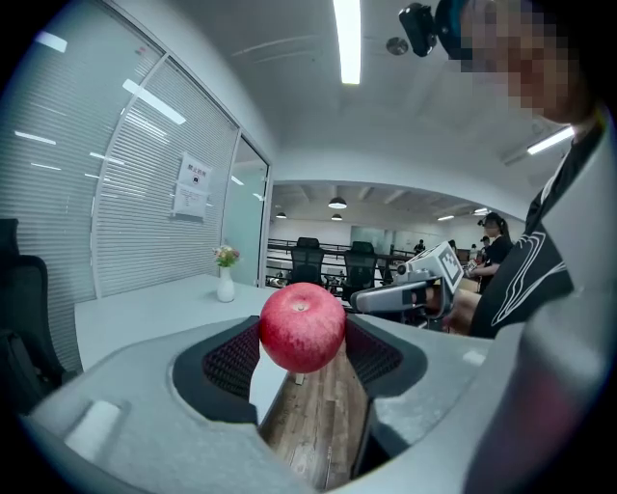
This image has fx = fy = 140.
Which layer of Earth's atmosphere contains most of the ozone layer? The stratosphere
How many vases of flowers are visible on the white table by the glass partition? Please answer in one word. One
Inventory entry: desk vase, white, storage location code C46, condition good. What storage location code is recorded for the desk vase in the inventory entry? The recorded storage location code is C46.
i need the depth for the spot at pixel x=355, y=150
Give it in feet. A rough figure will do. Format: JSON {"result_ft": 7}
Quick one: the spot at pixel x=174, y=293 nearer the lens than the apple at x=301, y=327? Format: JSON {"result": false}
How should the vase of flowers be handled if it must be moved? It should be held upright around its body and moved slowly so that it does not tip over or damage the flowers.
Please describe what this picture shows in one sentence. A gripper holds a red apple between its two dark jaws in a bright office with glass partitions, while a person with a pixelated face stands at the right.
